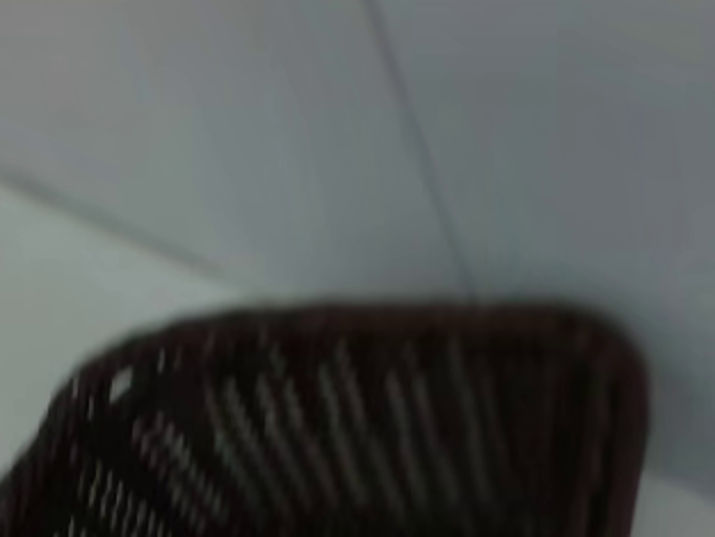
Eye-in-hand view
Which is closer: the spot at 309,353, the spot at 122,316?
the spot at 309,353

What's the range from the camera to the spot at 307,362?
about 47 centimetres

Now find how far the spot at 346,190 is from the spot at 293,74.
about 5 centimetres

